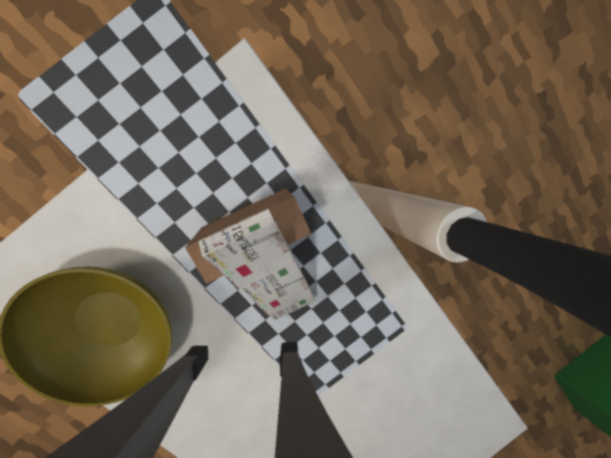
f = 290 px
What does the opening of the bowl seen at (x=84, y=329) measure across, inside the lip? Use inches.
7
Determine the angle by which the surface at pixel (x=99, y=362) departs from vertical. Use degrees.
60
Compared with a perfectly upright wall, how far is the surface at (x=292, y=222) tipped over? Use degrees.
90
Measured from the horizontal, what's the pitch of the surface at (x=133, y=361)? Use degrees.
33
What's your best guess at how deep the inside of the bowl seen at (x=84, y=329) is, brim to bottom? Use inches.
2
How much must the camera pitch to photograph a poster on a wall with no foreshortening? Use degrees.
74
